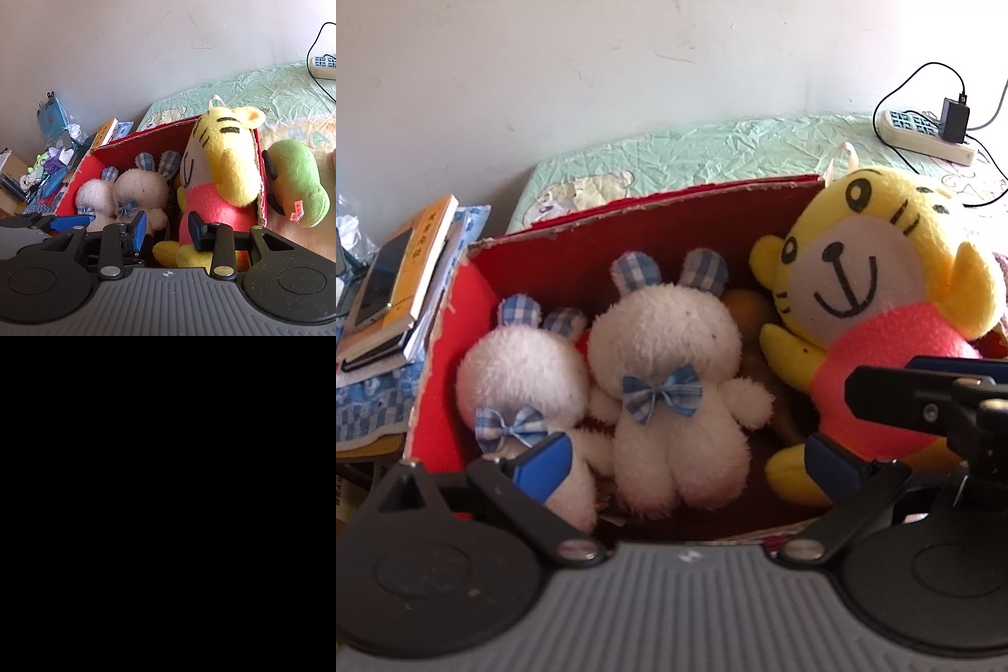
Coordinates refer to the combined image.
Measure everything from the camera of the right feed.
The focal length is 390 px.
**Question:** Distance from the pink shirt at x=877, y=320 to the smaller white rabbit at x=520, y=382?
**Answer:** Roughly 17.1 centimeters

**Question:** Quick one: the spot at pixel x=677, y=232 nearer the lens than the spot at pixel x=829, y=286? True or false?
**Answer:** False

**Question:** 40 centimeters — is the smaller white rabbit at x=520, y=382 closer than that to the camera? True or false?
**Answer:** True

